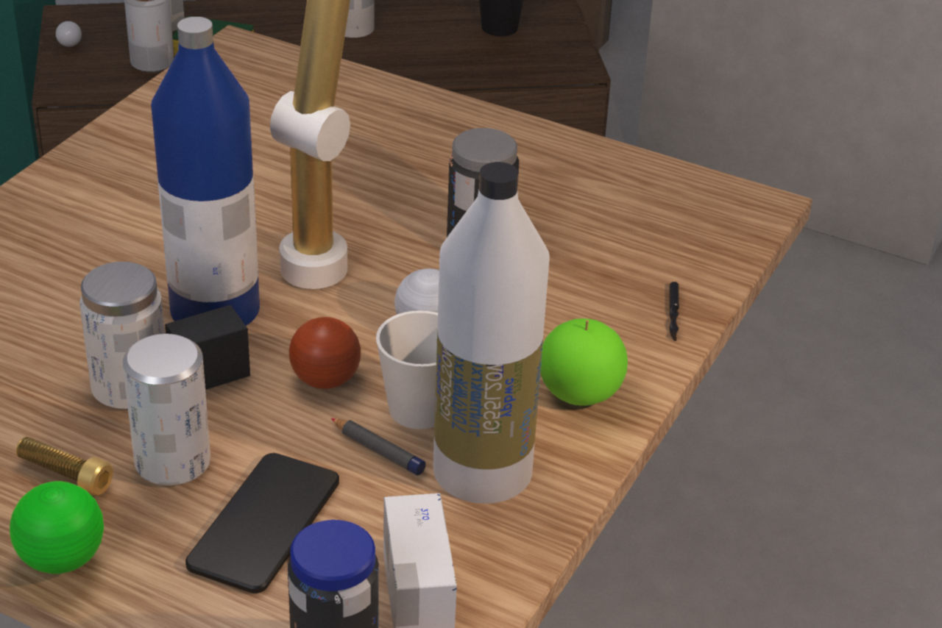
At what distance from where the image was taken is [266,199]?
1803 mm

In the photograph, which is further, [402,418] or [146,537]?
[402,418]

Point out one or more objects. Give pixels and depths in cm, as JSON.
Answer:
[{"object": "bolt", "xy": [68, 465], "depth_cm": 143.0}]

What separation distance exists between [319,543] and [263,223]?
23.89 inches

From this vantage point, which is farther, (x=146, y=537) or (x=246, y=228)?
(x=246, y=228)

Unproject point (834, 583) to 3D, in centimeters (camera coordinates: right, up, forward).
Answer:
(55.9, -41.5, 256.8)

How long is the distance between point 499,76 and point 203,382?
1310 millimetres

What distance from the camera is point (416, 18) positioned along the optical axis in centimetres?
276.0

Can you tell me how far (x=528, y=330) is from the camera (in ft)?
4.395

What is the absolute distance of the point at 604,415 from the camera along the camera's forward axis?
1541 millimetres

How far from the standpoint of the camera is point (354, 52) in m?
2.661

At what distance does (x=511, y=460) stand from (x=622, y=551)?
1.227 meters

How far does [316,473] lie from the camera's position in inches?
57.16

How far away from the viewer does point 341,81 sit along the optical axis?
6.597ft

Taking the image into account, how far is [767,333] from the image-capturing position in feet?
10.041

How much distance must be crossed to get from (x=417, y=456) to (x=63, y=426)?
12.61 inches

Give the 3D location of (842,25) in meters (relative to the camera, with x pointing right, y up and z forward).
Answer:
(0.681, 0.530, 3.061)
